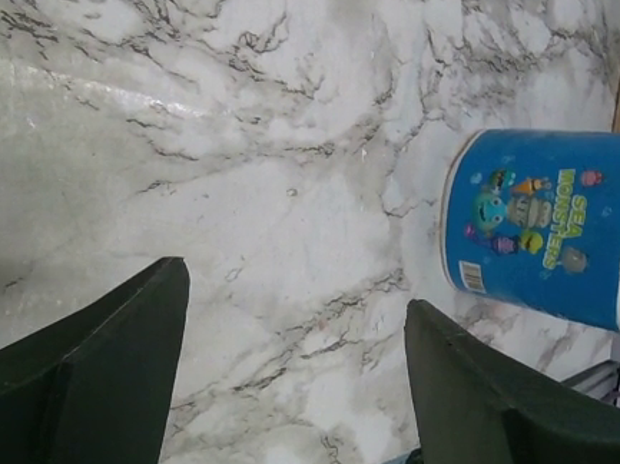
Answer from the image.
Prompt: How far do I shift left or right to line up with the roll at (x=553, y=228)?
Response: 0.132 meters right

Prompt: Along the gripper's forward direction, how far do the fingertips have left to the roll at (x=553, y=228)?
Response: 0.111 meters

